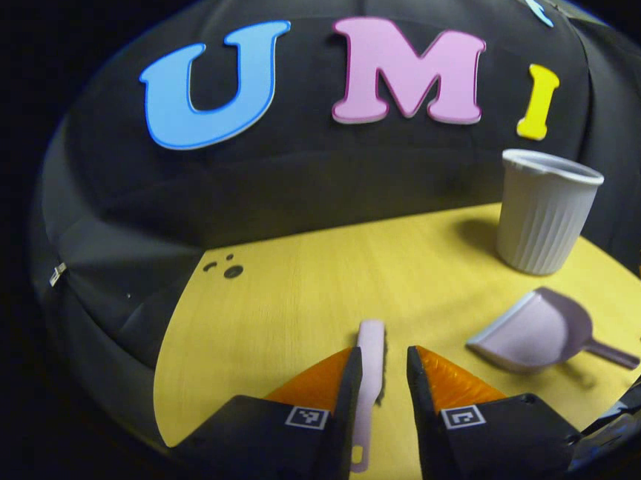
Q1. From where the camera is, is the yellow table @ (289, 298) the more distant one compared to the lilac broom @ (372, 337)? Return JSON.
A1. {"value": true}

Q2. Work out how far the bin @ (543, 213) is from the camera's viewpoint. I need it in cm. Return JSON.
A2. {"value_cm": 26}

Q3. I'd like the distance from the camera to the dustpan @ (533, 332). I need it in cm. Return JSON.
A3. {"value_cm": 23}

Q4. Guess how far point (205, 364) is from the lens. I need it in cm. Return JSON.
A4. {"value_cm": 34}

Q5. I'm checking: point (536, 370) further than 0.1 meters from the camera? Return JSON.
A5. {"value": true}

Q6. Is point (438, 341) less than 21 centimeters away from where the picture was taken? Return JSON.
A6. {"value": false}

